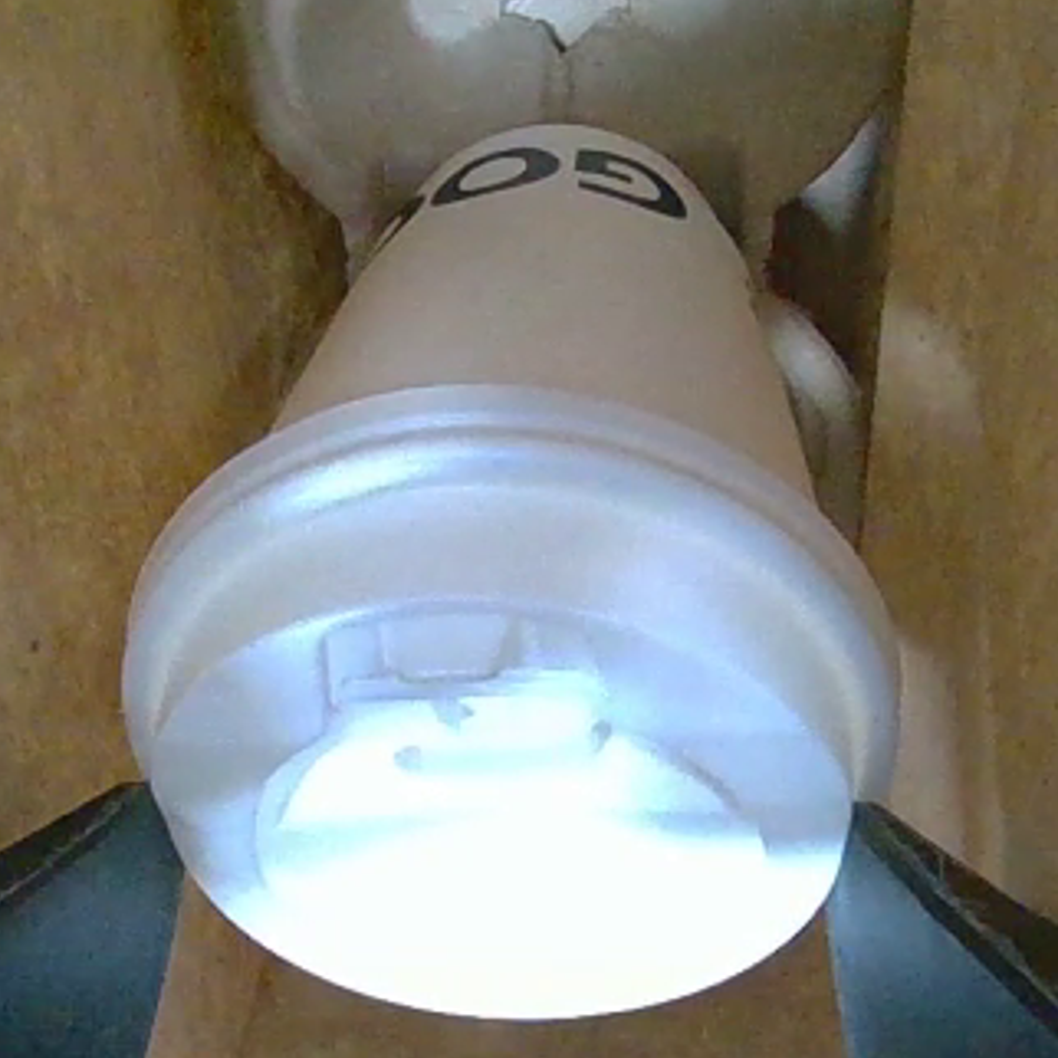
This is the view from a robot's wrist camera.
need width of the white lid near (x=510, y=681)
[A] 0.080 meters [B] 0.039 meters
[A] 0.080 meters

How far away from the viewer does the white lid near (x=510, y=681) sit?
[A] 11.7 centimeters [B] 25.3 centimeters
[A] 11.7 centimeters

